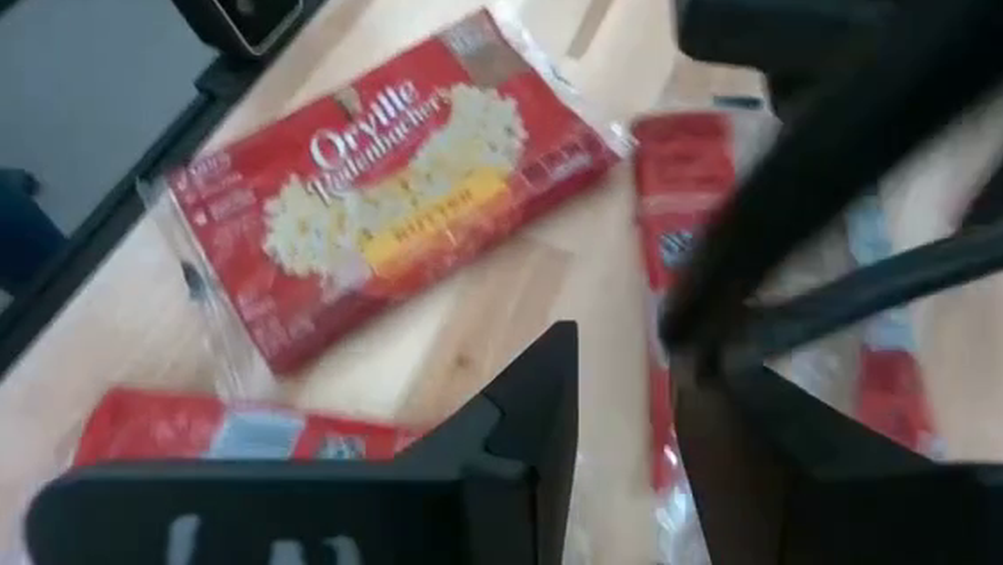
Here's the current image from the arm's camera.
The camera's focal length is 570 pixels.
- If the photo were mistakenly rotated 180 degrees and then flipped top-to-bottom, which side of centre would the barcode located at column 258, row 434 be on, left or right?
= right
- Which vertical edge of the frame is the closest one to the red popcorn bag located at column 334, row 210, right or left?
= left
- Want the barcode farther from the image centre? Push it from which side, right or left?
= right
